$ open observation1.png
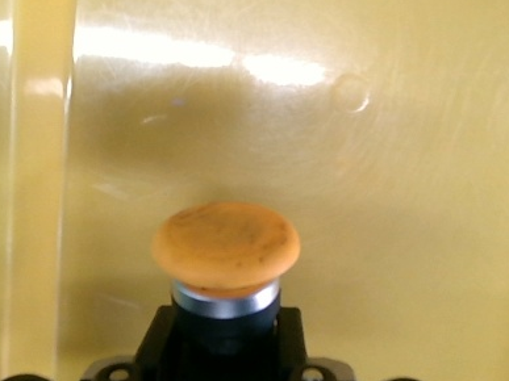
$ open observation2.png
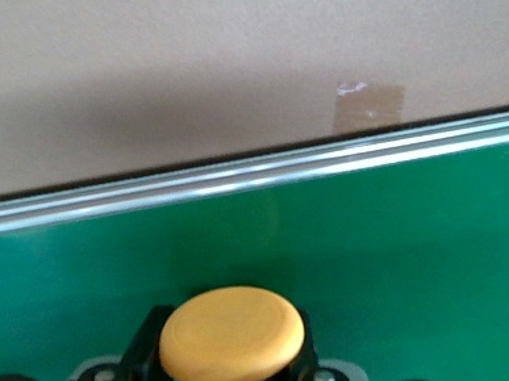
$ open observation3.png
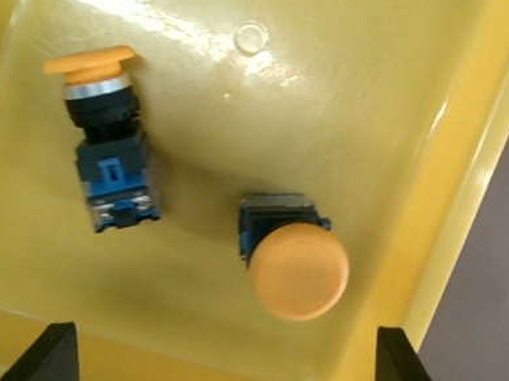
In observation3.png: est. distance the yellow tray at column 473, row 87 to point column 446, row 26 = 3.4 cm
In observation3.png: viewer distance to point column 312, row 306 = 19.9 cm
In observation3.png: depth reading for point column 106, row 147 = 21.6 cm
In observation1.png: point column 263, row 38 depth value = 19.1 cm
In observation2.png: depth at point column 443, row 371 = 17.7 cm
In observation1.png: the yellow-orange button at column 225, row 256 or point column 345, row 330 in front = The yellow-orange button at column 225, row 256
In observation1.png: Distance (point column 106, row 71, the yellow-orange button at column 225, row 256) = 9.3 cm
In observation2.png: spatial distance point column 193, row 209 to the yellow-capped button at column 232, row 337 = 4.1 cm
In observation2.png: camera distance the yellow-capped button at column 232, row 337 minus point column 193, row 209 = -2.2 cm
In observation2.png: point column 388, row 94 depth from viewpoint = 21.5 cm
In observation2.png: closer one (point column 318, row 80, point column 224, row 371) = Point column 224, row 371
